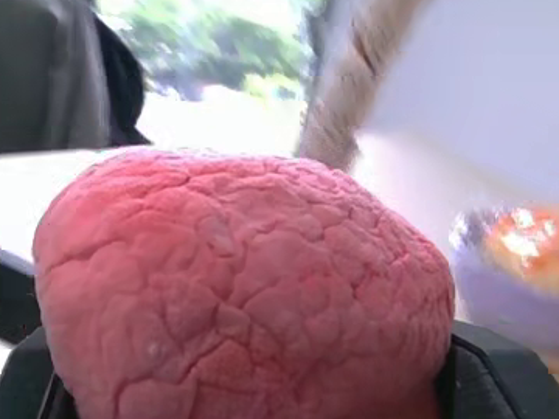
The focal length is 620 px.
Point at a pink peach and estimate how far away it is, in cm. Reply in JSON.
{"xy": [239, 370], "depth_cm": 6.8}
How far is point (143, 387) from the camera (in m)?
0.067
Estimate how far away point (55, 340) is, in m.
0.072
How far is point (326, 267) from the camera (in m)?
0.071
